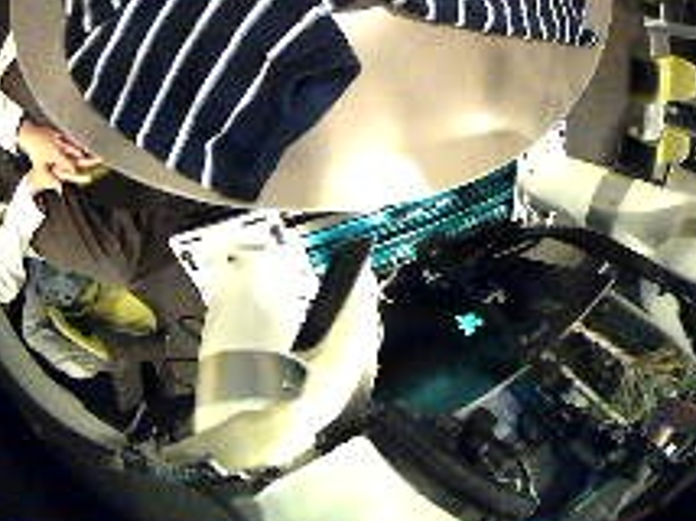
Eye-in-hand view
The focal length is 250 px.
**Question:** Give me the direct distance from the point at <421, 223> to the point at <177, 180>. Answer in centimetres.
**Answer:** 27.3 centimetres

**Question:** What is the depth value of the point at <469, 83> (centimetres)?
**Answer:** 15.3 centimetres

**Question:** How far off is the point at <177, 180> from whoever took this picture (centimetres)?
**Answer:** 15.8 centimetres

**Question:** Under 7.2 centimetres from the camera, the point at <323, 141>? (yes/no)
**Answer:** no

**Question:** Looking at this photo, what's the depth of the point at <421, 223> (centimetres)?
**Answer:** 31.7 centimetres

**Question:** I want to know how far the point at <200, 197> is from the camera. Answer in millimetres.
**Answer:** 170 millimetres

